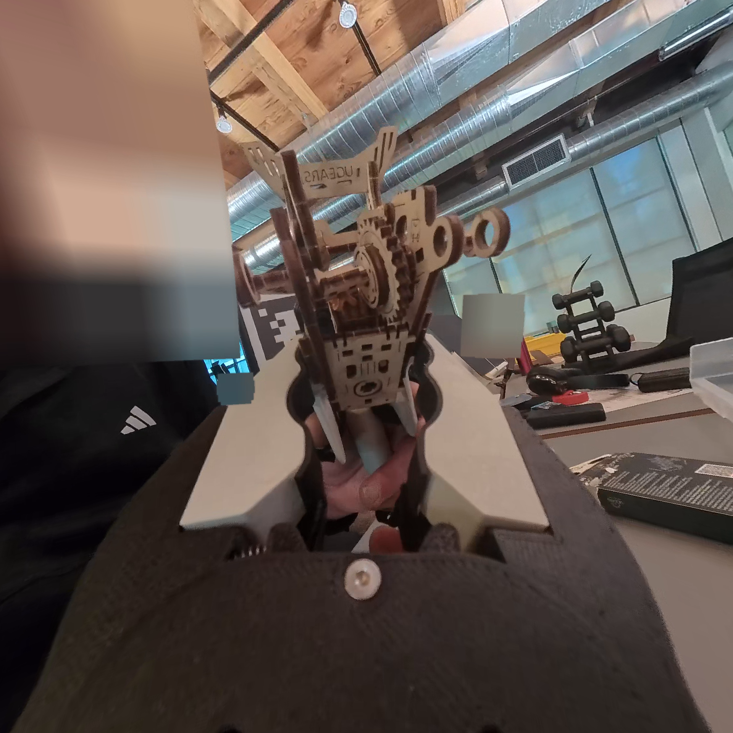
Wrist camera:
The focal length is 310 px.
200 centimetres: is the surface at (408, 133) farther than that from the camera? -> Yes.
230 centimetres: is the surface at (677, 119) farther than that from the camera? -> Yes.
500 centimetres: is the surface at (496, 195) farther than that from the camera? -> No.
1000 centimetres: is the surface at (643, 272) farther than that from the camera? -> No.
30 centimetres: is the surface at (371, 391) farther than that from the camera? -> No.
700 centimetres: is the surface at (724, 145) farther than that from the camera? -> No.
